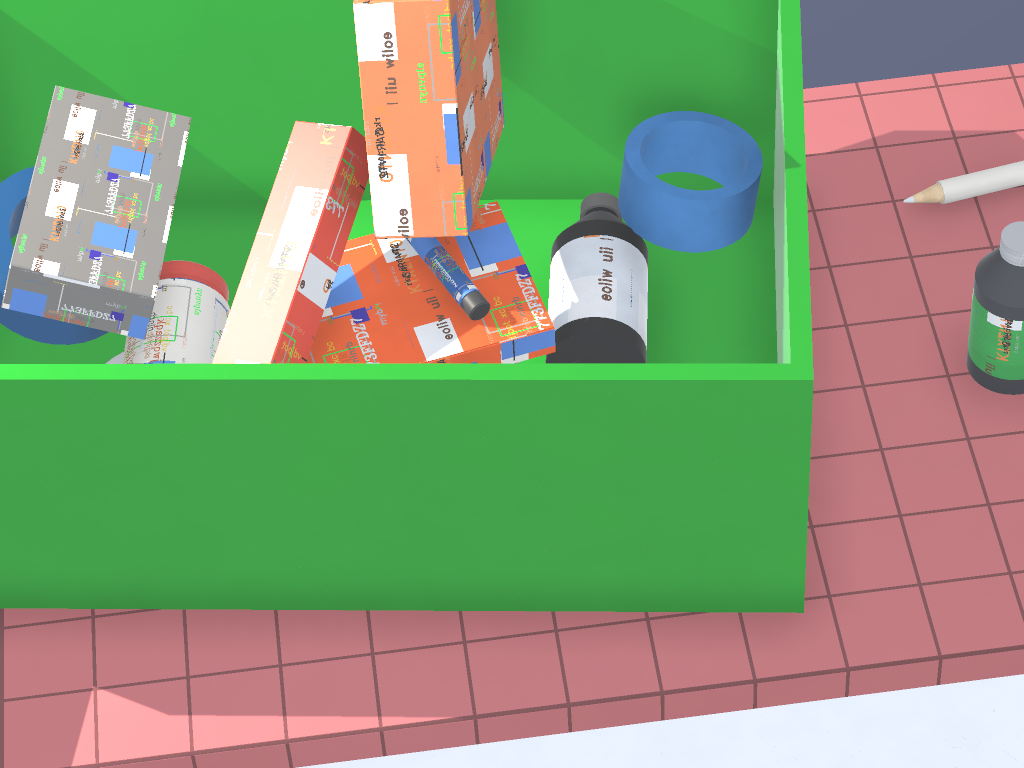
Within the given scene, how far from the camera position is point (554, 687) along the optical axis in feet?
6.00

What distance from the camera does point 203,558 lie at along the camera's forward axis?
1847mm

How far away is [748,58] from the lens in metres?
2.02

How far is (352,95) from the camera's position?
206.7 centimetres

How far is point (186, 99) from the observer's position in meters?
2.08

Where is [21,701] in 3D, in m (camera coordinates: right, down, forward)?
(-0.314, 0.203, 1.841)

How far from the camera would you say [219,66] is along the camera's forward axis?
2.05 metres

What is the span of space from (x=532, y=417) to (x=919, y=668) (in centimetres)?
31.2

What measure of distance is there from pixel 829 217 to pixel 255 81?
1.410 feet

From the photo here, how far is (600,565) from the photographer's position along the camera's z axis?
1.83 meters

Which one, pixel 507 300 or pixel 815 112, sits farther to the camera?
pixel 815 112

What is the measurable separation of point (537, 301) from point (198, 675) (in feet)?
1.06

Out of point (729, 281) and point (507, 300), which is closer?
point (507, 300)

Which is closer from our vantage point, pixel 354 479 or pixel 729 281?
pixel 354 479

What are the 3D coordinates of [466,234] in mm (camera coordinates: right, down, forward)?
(-29, -94, 1819)

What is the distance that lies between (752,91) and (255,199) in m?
0.38

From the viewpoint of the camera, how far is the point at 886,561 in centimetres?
188.6
